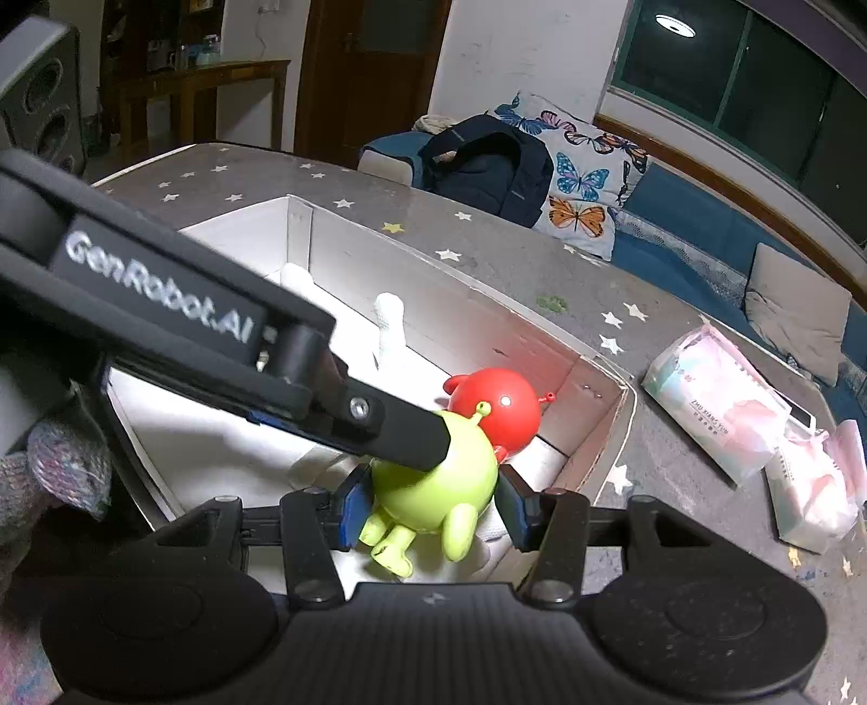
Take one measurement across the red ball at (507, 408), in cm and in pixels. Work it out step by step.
Physical size ≈ 4.4 cm
Edge pixels: (472, 373), (534, 435)
Size in the image = √((534 - 472)² + (435 - 373)²) = 88 px
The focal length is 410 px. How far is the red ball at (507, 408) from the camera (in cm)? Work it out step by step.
Distance from the camera = focal length · physical size / size in the image = 410 · 4.4 / 88 = 20.5 cm
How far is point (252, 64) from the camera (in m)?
1.537
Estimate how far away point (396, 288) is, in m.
0.259
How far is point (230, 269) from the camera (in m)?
0.067
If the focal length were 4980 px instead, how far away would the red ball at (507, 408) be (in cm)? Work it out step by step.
Distance from the camera = focal length · physical size / size in the image = 4980 · 4.4 / 88 = 249.0 cm
